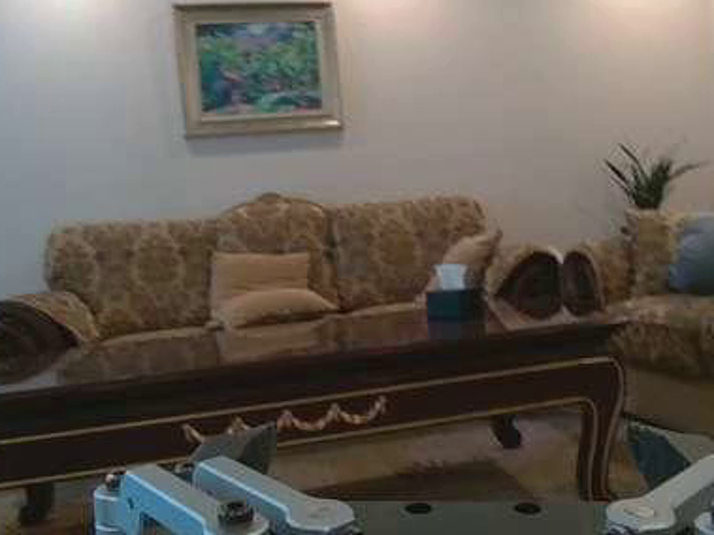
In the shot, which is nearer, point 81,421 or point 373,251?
point 81,421

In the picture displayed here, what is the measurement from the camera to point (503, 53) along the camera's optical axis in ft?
13.249

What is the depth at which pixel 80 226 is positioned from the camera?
349.6cm

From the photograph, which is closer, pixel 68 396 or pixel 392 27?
pixel 68 396

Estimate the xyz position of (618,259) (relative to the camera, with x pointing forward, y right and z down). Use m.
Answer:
(2.772, 1.011, -0.033)

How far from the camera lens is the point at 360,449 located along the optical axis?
267.8 centimetres

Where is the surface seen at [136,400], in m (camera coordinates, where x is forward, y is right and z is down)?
(1.663, -0.480, 0.292)

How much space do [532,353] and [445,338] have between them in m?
0.224

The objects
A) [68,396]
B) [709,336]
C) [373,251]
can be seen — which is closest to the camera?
[68,396]

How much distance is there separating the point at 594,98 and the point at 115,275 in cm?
272.0

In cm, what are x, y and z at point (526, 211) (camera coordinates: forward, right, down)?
(405.2, 94.7, -31.1)

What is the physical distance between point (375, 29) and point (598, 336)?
103.75 inches

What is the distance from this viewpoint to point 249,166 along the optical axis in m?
3.868

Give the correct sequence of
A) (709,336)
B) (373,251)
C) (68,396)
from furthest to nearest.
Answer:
1. (373,251)
2. (709,336)
3. (68,396)

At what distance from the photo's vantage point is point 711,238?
2365 millimetres

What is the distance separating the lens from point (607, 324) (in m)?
1.786

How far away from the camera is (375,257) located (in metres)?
3.592

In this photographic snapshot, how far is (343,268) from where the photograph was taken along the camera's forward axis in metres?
3.588

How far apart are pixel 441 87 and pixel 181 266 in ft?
5.493

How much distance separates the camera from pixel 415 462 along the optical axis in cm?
251.7

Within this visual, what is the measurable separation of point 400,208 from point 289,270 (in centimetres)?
63.9

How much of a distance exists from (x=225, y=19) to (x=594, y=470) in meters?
2.971

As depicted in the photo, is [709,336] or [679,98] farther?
[679,98]
